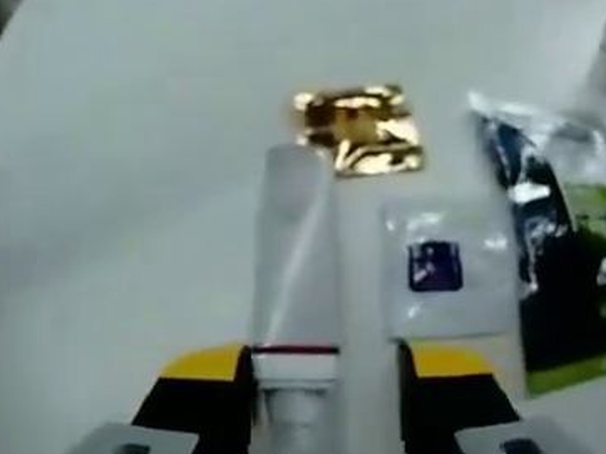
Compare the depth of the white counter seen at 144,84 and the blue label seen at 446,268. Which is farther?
The white counter

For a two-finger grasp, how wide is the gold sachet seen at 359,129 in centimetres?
Around 6.1 cm

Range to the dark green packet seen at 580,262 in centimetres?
Around 12.9 cm

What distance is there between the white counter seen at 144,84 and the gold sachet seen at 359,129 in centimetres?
Around 15.2 cm

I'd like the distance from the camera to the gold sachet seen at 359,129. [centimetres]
Around 18.3 cm

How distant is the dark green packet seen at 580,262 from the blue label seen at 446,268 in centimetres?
Around 7.1 cm

